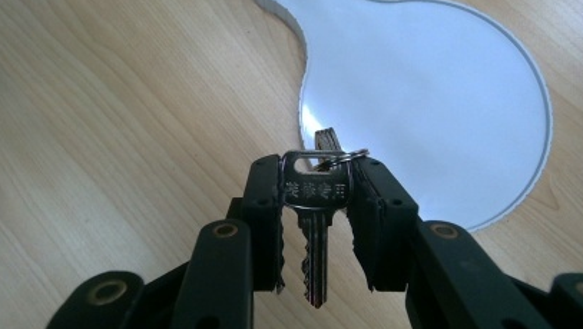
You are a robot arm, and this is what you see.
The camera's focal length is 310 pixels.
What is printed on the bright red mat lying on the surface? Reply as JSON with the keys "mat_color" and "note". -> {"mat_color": "pale bluish white", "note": "The mat is not red, and no print can be seen on the part in view."}
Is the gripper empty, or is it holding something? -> Holding something
So how far away from us is the point at (212, 79) in this picture? Reply in plain English. -> I'd say 0.23 metres.
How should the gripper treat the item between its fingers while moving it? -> Keep a firm, steady grip on the flat head of the key so that it doesn't twist or slip out.
the depth at the point at (65, 231)? Reply in plain English. -> Estimated at 0.22 metres.
Which one is more in the foreground, the point at (557, 196) or the silver key located at (315, 206)? Reply in plain English. -> The silver key located at (315, 206), it seems.
